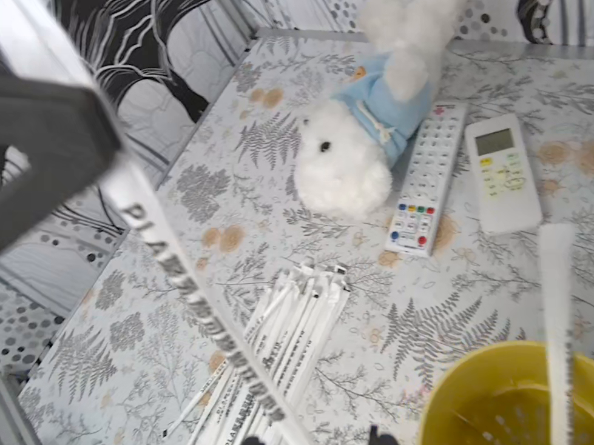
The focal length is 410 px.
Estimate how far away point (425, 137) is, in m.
0.47
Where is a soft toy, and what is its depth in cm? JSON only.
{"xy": [357, 130], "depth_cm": 42.9}
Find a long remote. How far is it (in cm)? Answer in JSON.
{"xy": [438, 135], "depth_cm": 46.3}
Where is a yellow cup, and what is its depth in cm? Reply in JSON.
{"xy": [499, 367], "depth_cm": 25.1}
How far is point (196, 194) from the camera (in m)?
0.65
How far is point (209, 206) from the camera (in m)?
0.62
